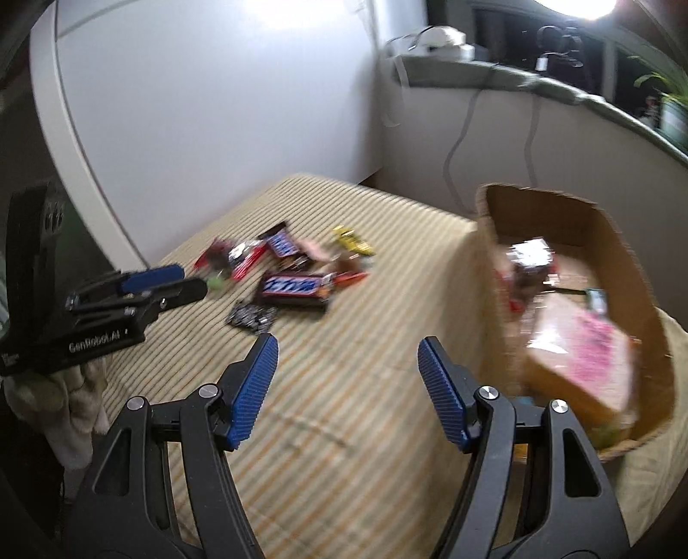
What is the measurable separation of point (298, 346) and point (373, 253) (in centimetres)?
12.4

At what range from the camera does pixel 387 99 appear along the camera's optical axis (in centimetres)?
54.7

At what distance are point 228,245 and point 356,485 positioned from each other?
0.252 m

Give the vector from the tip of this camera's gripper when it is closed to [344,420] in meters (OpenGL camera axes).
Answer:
(-0.001, -0.067, -0.033)

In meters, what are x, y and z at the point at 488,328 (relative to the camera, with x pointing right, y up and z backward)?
(0.110, -0.044, -0.180)

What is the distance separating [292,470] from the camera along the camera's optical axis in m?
0.137

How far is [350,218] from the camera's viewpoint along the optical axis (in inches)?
12.88

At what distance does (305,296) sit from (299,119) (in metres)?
0.373

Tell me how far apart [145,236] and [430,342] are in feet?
1.280

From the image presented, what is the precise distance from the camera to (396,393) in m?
0.174

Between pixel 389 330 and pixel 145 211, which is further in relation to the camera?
pixel 145 211

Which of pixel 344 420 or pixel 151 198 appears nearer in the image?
pixel 344 420

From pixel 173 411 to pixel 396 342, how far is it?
6.70 inches

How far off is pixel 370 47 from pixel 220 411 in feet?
2.305

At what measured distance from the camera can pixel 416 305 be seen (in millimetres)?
226

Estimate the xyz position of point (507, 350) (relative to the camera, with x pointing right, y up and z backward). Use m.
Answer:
(0.088, -0.043, -0.120)

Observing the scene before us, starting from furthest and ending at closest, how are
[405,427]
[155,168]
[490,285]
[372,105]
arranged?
[372,105]
[155,168]
[490,285]
[405,427]

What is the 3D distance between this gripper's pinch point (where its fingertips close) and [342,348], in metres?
0.080

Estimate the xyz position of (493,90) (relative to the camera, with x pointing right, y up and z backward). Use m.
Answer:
(0.300, 0.363, -0.380)

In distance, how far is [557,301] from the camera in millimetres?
163

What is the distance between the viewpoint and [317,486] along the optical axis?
0.129 metres

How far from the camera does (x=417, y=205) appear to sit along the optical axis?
1.094ft

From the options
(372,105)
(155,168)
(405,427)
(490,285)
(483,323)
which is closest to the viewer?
(405,427)

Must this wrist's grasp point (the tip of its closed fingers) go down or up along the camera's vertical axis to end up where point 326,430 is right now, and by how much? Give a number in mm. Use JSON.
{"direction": "down", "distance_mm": 73}

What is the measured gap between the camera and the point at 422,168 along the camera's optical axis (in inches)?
24.00

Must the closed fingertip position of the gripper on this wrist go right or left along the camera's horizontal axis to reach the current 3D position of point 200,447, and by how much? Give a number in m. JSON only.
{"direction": "left", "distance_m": 0.037}

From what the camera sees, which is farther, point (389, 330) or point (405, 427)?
point (389, 330)
